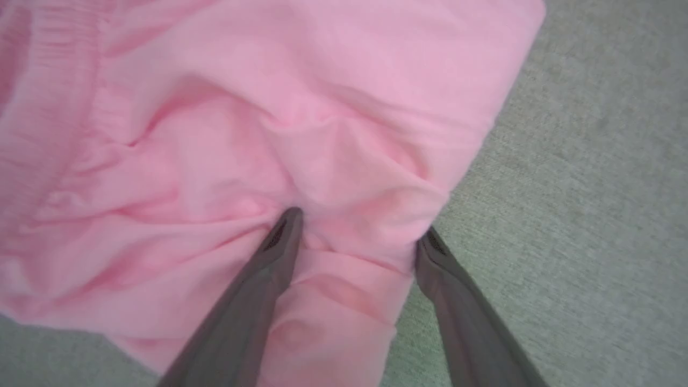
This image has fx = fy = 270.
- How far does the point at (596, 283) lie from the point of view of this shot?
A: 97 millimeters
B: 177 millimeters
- A
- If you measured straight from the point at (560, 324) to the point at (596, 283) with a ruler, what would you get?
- 21 millimeters
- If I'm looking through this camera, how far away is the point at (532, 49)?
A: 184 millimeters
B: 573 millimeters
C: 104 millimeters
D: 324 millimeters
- C
